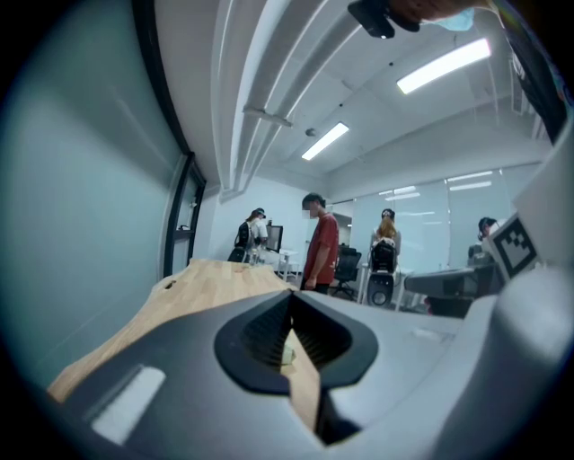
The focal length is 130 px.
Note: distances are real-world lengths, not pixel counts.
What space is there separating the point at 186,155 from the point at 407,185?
3.752 m

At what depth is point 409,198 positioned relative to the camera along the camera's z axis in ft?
7.270

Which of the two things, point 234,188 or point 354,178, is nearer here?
point 234,188

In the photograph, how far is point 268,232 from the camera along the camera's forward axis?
261.2 centimetres

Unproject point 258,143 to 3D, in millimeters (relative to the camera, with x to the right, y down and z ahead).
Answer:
(-728, -2167, 3002)

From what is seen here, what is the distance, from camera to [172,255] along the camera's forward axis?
1125mm

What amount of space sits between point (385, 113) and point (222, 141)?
9.279ft

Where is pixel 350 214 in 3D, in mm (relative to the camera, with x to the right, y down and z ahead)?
(1956, -477, 3905)

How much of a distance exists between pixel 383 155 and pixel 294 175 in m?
2.497

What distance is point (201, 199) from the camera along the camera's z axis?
1980 millimetres

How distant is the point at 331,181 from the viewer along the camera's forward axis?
440.0cm

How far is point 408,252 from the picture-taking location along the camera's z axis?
2.114m

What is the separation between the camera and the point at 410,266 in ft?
6.596

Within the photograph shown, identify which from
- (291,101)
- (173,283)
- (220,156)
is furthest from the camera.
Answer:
(220,156)

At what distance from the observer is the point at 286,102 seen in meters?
0.762

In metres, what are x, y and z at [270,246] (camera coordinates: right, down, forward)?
(-0.288, 0.297, 2.397)

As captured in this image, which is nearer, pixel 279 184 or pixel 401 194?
pixel 401 194

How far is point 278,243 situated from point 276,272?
169.3 cm

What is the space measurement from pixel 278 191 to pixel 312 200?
8.060ft

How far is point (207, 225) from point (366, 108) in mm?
3452

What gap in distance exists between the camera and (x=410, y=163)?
212.4 cm

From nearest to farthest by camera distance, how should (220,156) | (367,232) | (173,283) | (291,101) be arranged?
(173,283)
(291,101)
(220,156)
(367,232)

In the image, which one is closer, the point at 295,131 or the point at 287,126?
the point at 287,126
